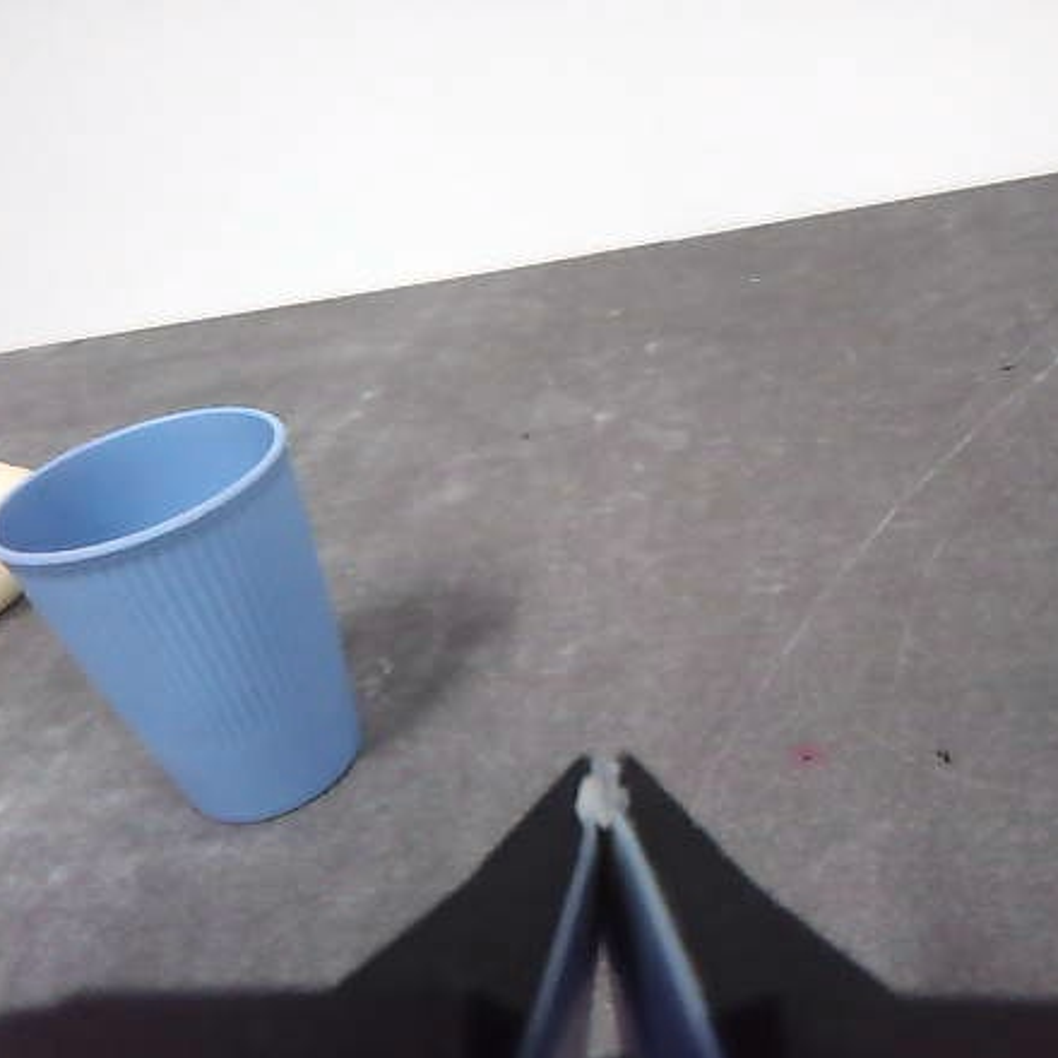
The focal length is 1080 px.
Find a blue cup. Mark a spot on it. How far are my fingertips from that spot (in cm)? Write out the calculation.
Where the fingertips would meet: pixel (605, 783), depth ≈ 13.4 cm
Blue cup: pixel (157, 542), depth ≈ 26.1 cm
Ahead = object depth − fingertip depth = 26.1 − 13.4 = 12.7 cm
Right of the fingertips ≈ -10.8 cm
Down from the fingertips ≈ -3.3 cm
Distance = √(ahead² + right² + down²) = √(12.7² + (-10.8)² + (-3.3)²) = 17.0 cm
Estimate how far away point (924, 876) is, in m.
0.262
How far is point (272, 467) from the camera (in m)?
0.289
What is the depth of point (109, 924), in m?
0.305
